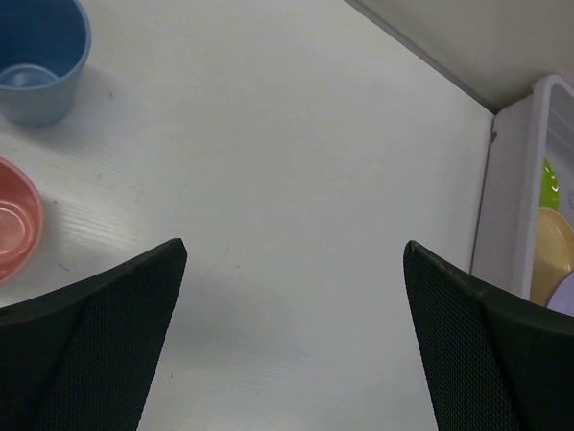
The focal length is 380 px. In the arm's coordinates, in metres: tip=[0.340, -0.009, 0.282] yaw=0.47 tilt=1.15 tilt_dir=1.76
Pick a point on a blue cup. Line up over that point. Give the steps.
Blue cup: pixel (45, 33)
Going straight down, the gripper lands at: (159, 262)
Error right in the image ≈ -0.112 m
Error up in the image ≈ 0.175 m
Image right, in the arm's axes = (cos(yaw), sin(yaw)) = (cos(0.47), sin(0.47)) = (0.892, 0.453)
Image up, in the arm's axes = (-sin(yaw), cos(yaw)) = (-0.453, 0.892)
Move = error right × image right + error up × image up = -0.112 × (0.892, 0.453) + 0.175 × (-0.453, 0.892) = (-0.179, 0.105) m
New position = tip + move = (0.340, -0.009) + (-0.179, 0.105) = (0.161, 0.096) m
Distance to move = √((-0.179)² + 0.105²) = 0.208 m
Lined up before the move (within 0.02 m)? 0.208 ≥ 0.02, so no
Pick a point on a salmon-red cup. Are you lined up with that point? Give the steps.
Salmon-red cup: pixel (22, 215)
Going straight down, the gripper lands at: (159, 262)
Error right in the image ≈ -0.116 m
Error up in the image ≈ 0.035 m
Image right, in the arm's axes = (cos(yaw), sin(yaw)) = (cos(0.47), sin(0.47)) = (0.892, 0.453)
Image up, in the arm's axes = (-sin(yaw), cos(yaw)) = (-0.453, 0.892)
Move = error right × image right + error up × image up = -0.116 × (0.892, 0.453) + 0.035 × (-0.453, 0.892) = (-0.119, -0.021) m
New position = tip + move = (0.340, -0.009) + (-0.119, -0.021) = (0.221, -0.030) m
Distance to move = √((-0.119)² + (-0.021)²) = 0.121 m
Lined up (within 0.02 m)? 0.121 ≥ 0.02, so no
